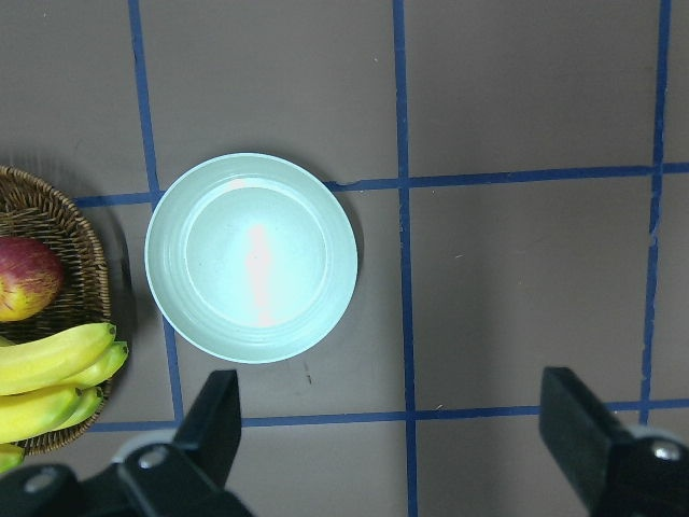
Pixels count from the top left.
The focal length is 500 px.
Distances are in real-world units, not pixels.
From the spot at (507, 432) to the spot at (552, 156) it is 11.1 inches.
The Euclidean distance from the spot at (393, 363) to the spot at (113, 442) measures 12.0 inches.
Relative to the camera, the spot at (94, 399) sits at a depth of 17.8 inches.
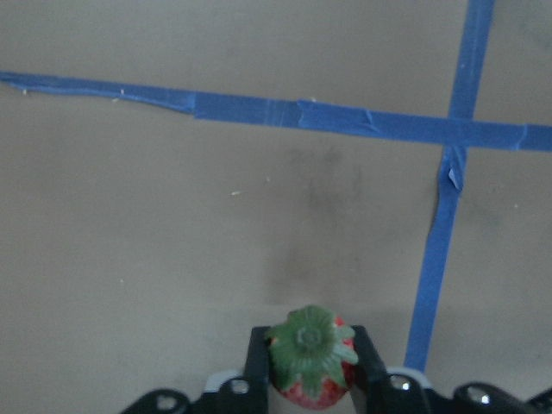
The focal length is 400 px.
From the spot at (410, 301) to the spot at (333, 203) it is 2.4 inches.
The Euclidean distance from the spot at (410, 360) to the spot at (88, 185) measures 6.6 inches.
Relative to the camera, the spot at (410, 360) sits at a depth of 7.6 inches.
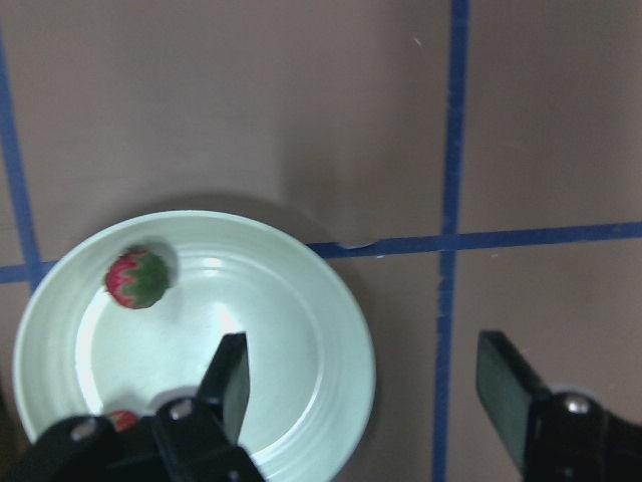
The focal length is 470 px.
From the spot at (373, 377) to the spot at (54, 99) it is 9.0 inches.
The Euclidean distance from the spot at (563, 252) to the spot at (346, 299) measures 5.3 inches.
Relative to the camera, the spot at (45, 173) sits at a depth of 10.0 inches.
